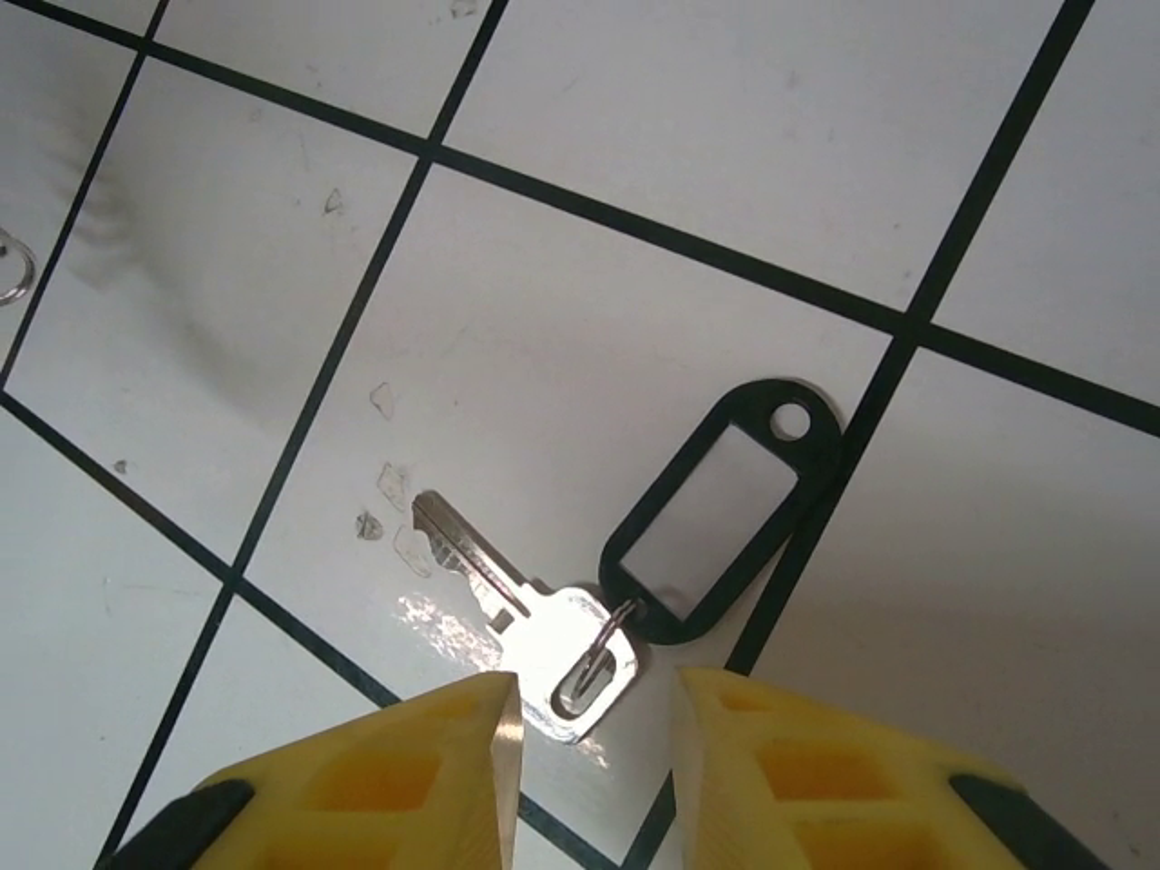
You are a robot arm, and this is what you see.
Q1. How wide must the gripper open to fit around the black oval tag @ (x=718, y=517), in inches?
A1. Approx. 0.9 in

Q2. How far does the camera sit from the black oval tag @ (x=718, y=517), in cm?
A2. Approx. 11.7 cm

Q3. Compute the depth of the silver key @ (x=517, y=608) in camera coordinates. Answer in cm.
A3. Approx. 12.8 cm

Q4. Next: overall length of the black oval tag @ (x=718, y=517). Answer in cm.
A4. Approx. 4.9 cm

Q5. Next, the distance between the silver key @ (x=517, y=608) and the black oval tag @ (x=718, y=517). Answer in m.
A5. Approx. 0.040 m

